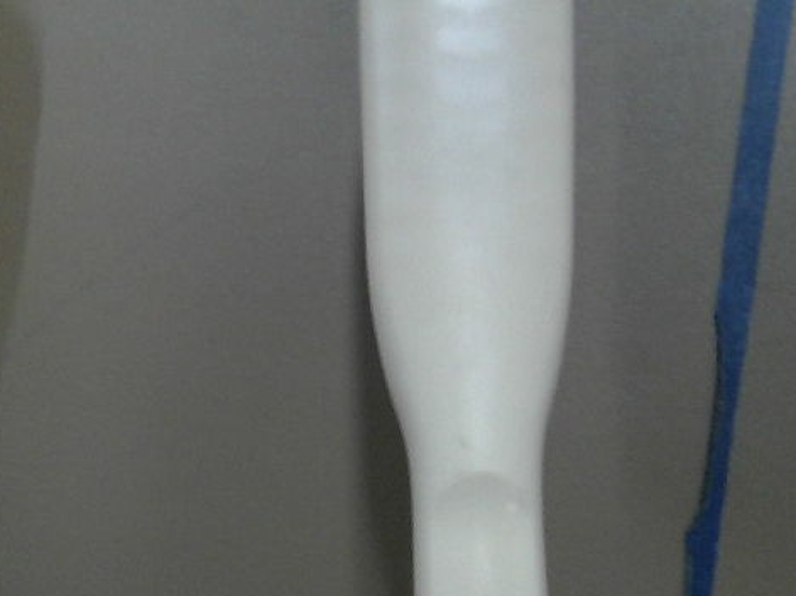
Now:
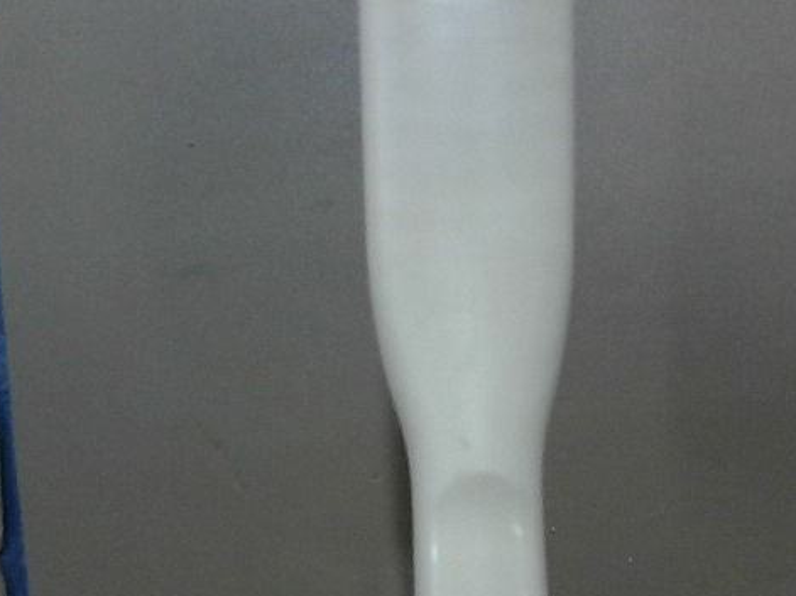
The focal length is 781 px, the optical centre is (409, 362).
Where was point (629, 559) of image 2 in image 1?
out of view
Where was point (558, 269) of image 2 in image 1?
moved
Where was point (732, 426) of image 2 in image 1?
out of view
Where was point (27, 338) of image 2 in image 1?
[781, 299]
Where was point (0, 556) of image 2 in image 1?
[686, 534]
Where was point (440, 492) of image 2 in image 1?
moved
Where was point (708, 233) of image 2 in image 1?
out of view
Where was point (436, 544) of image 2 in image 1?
moved
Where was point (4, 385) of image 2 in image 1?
[737, 347]
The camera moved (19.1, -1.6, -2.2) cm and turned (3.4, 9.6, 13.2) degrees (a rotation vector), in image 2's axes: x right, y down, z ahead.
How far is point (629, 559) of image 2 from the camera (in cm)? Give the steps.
Match in image 1: out of view, so can't triangulate
Depth by eye: about 25.0 cm
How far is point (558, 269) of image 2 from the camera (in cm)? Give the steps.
Match in image 1: it moved, so can't triangulate
Depth by eye: about 14.4 cm
